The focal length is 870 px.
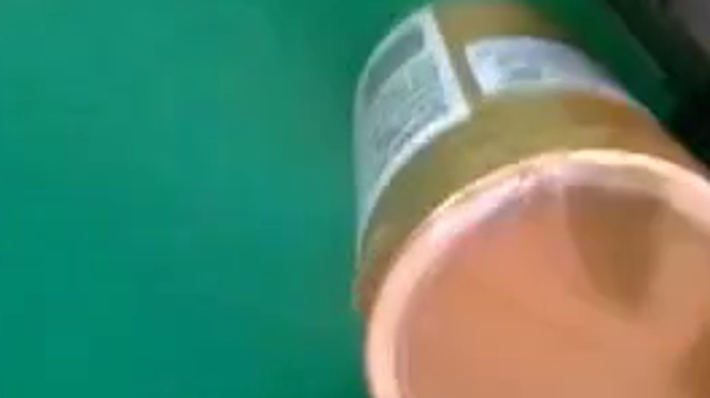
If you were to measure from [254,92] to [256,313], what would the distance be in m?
0.061

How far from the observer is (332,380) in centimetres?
25.0

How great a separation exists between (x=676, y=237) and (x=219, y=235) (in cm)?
14.2

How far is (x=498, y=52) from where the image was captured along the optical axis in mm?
152

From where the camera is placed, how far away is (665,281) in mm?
115

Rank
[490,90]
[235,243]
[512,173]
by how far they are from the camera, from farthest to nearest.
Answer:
1. [235,243]
2. [490,90]
3. [512,173]

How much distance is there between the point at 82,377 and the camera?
0.251 metres

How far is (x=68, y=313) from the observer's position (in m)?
0.242

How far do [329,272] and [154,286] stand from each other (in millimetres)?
47

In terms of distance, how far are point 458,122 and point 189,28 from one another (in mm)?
103

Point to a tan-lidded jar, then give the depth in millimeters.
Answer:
(566, 318), 118 millimeters

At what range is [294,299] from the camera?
0.788 feet

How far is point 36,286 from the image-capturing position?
239 mm

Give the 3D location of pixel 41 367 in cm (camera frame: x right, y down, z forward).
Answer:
(-8.9, 4.8, 24.9)

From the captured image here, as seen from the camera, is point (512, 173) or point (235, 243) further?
point (235, 243)

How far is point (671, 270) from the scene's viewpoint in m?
0.115

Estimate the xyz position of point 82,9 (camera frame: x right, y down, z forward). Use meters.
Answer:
(-0.062, -0.043, 0.211)

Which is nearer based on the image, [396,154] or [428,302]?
[428,302]
